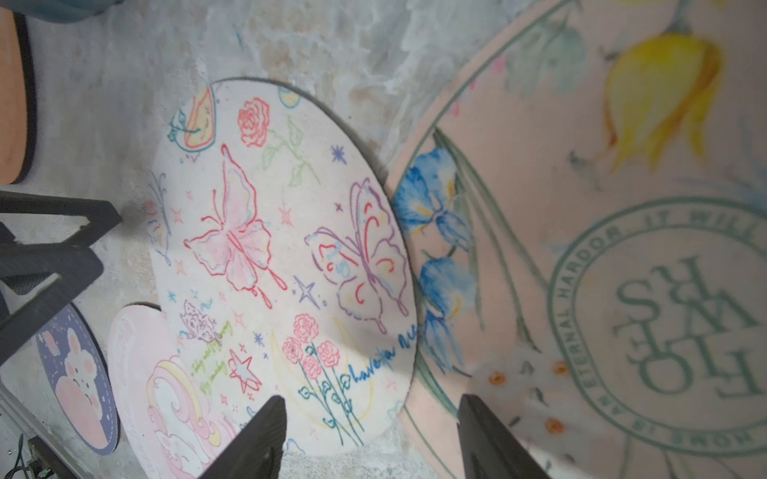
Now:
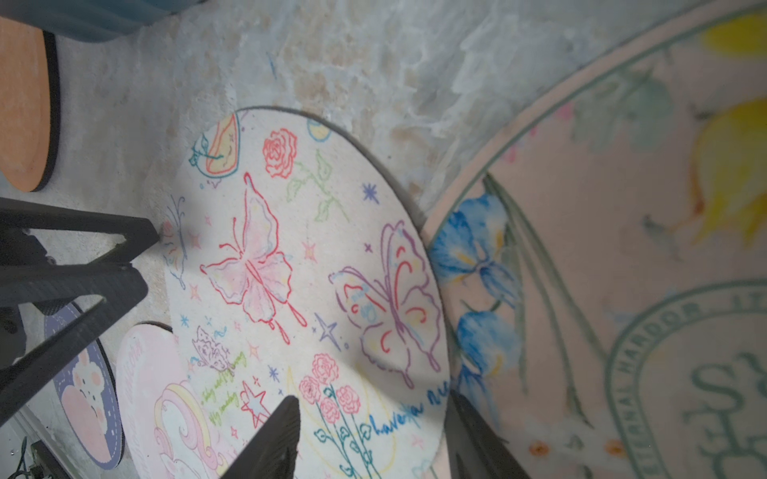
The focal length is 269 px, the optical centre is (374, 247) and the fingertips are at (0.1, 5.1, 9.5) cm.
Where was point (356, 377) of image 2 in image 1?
[335, 331]
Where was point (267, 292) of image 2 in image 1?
[248, 260]
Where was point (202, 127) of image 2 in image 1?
[176, 103]
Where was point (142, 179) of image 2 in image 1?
[122, 160]
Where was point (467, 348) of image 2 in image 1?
[430, 294]
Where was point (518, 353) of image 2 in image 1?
[474, 292]
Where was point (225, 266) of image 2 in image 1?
[207, 238]
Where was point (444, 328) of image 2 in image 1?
[410, 275]
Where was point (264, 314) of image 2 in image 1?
[246, 282]
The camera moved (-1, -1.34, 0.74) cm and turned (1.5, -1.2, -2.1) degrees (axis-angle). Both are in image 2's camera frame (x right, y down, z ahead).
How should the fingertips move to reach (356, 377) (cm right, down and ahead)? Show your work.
In image 1: (335, 331)
Lens distortion: small
With the camera's turn undone = (335, 331) rotated by (-1.5, 1.2, 2.1) degrees = (337, 337)
Disparity in y = 337 − 377 = -40 px
Pixels from centre = 337 − 247 = 90 px
Depth = (focal length × move down − pixels from centre × move ahead) ÷ disparity = (269 × (-1.34) − 90 × 0.74) ÷ (-40) = (-360.46 − 66.6) ÷ (-40) = -427.06 ÷ (-40) = 10.7 cm
Right of the camera ≈ -0.7 cm
Down from the camera ≈ 4.8 cm
From the fingertips = (right, down, depth) − fingertips = (-0.7, 4.8, 10.7) − (0.1, 5.1, 9.5) = (-0.8, -0.3, 1.2) cm
Is that point where the fingertips would close? maybe
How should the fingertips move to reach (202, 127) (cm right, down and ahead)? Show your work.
In image 1: (176, 103)
Lens distortion: small, but non-square pixels can throw off triangulation
Estimated depth ≈ 14.3 cm
Right of the camera ≈ -9.2 cm
Down from the camera ≈ -6.0 cm
From the fingertips = (right, down, depth) − fingertips = (-9.2, -6.0, 14.3) − (0.1, 5.1, 9.5) = (-9.3, -11.1, 4.8) cm
Is that point where the fingertips would close? no
